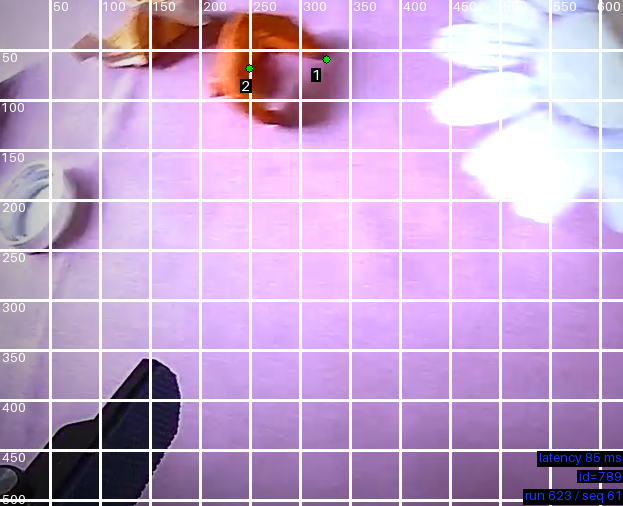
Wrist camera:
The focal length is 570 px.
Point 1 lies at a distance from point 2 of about 37 millimetres.
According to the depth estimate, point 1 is 217 millimetres from the camera.
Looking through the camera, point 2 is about 196 millimetres away.
